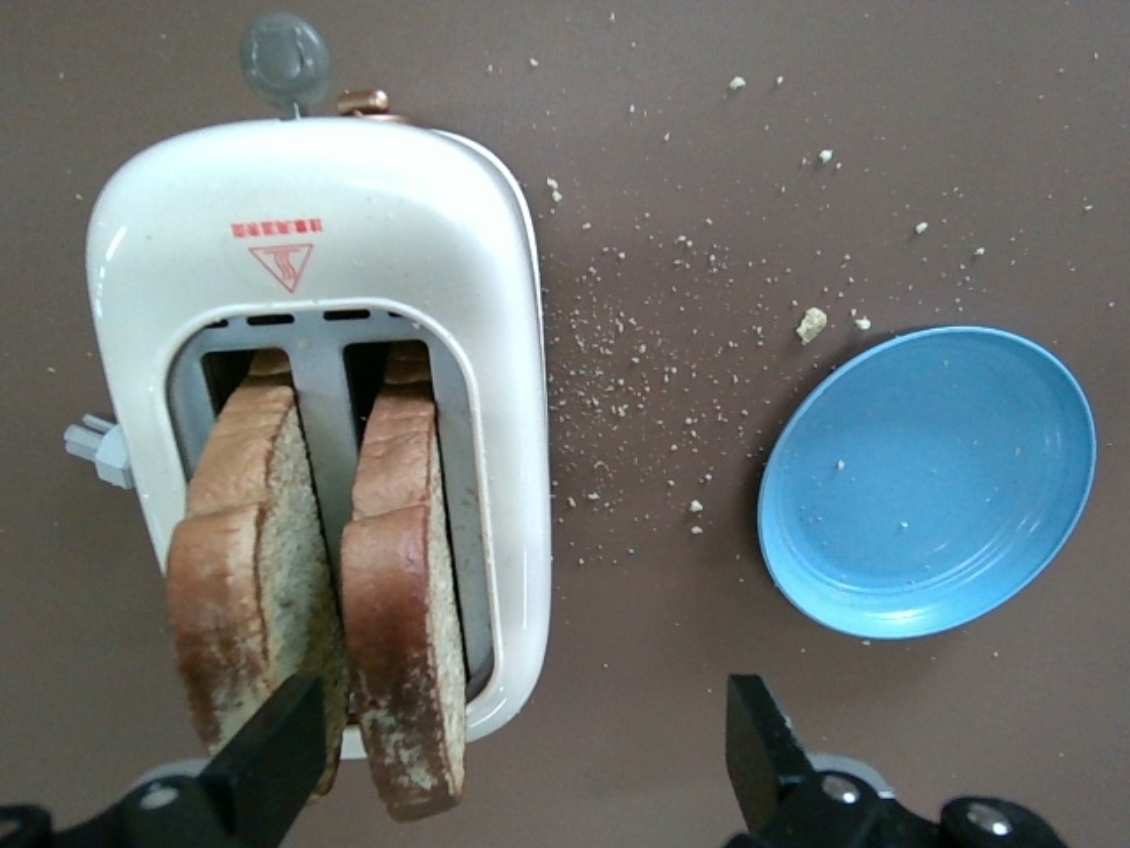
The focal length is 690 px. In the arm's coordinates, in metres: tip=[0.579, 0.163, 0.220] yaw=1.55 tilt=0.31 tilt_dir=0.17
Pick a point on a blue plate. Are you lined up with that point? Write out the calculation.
Blue plate: pixel (931, 472)
Spot straight below the gripper: (527, 544)
Gap right in the picture ≈ 0.237 m
Gap up in the picture ≈ -0.059 m, ignoring height (the point only appears above the landing spot because of the viewpoint)
Picture right, in the arm's axes = (cos(yaw), sin(yaw)) = (cos(1.55), sin(1.55)) = (0.021, 1.000)
Picture up, in the arm's axes = (-sin(yaw), cos(yaw)) = (-1.000, 0.021)
Move = gap right * picture right + gap up * picture up = 0.237 * (0.021, 1.000) + (-0.059) * (-1.000, 0.021) = (0.064, 0.236) m
New position = tip + move = (0.579, 0.163) + (0.064, 0.236) = (0.643, 0.399) m
Distance to move = sqrt(0.064^2 + 0.236^2) = 0.245 m
Lined up (within 0.02 m)? 0.245 >= 0.02, so no
